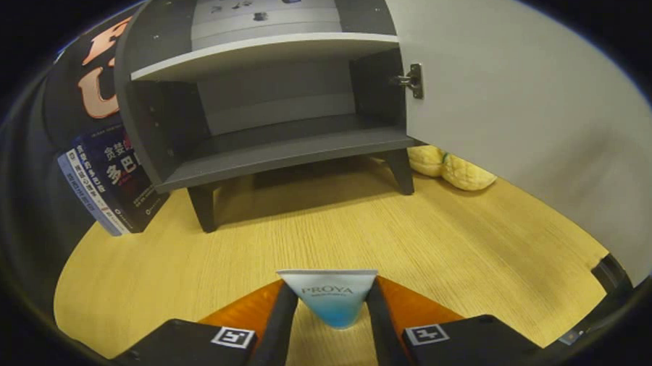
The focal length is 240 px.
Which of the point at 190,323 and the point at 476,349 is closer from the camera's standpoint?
the point at 476,349

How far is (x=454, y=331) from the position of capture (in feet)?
0.211

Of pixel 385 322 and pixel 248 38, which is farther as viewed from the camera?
pixel 248 38

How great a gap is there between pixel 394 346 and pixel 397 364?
0.012m

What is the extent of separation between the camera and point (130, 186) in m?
0.366

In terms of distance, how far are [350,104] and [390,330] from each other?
628 millimetres

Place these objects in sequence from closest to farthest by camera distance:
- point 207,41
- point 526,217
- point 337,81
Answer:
point 526,217, point 207,41, point 337,81

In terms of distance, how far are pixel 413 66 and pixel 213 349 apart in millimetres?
383

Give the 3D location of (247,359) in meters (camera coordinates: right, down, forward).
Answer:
(-0.029, 0.070, 0.057)

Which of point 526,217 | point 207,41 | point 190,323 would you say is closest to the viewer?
point 190,323

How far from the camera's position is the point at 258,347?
68 millimetres

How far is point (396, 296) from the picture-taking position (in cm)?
11.3

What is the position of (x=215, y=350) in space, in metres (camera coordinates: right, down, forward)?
(-0.040, 0.067, 0.056)

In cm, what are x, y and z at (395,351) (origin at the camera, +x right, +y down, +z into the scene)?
(2.7, 7.3, 6.5)

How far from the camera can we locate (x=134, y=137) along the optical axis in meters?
0.248

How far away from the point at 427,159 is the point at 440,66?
0.752 feet

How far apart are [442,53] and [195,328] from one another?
0.352 meters

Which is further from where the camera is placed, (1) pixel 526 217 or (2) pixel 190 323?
(1) pixel 526 217

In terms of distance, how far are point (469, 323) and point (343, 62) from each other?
0.635 m

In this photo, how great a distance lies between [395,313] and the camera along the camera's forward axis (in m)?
0.096

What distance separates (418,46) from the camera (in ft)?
0.838

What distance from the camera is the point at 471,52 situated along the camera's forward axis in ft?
0.592

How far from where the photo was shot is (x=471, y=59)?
0.611 feet
